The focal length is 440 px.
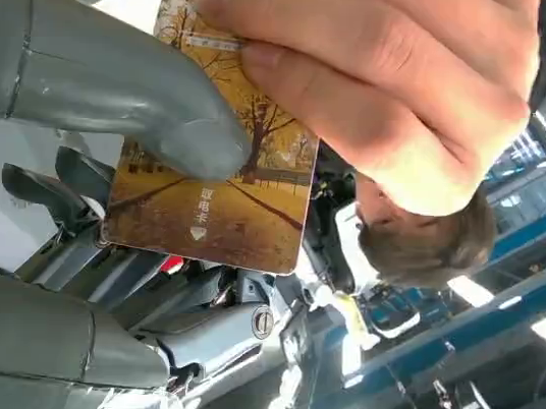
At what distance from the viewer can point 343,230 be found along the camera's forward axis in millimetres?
2043

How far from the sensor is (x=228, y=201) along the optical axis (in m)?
0.120

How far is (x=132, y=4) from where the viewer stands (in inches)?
21.00

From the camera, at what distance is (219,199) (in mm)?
120

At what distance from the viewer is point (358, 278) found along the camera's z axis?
2.004 metres

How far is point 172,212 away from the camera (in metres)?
0.120

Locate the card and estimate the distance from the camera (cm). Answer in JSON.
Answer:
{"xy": [240, 221], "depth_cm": 12.0}
